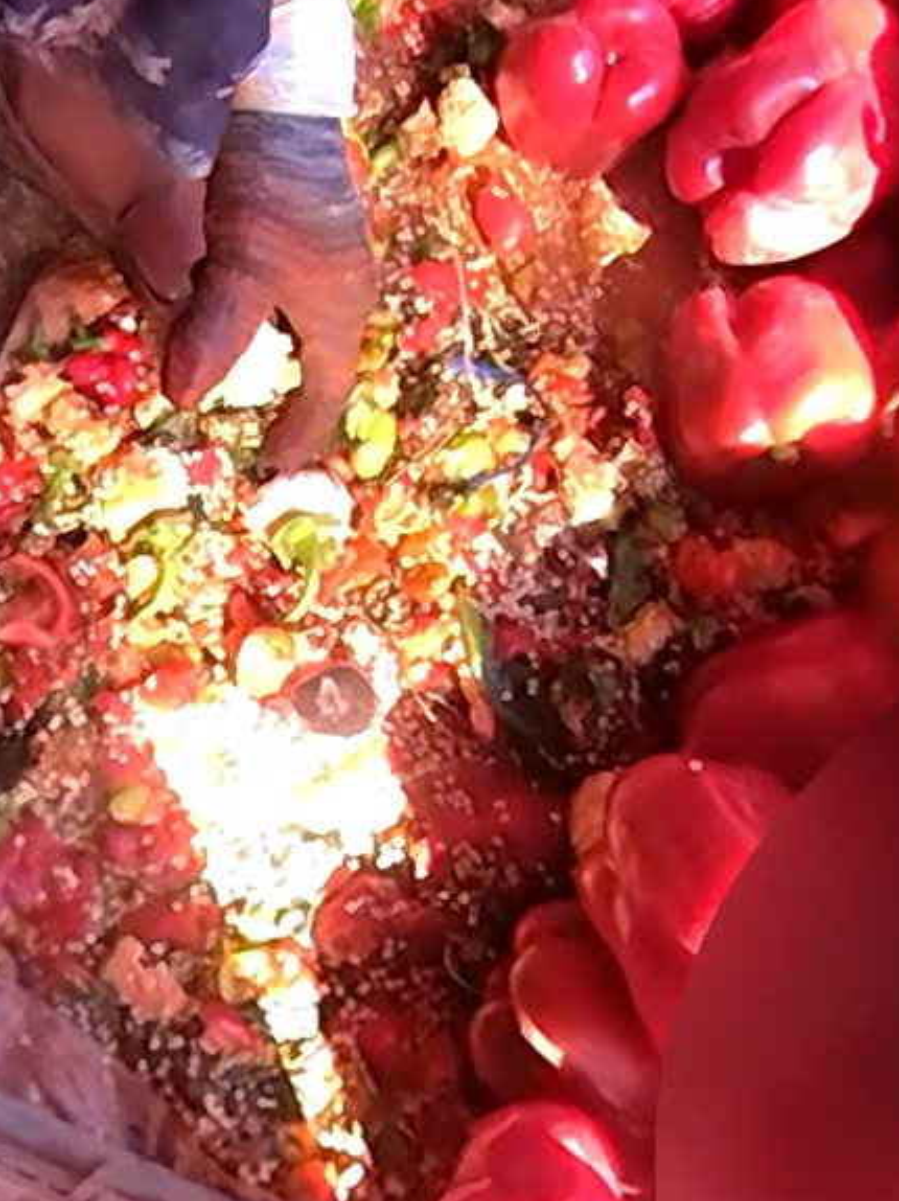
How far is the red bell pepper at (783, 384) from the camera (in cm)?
53.6
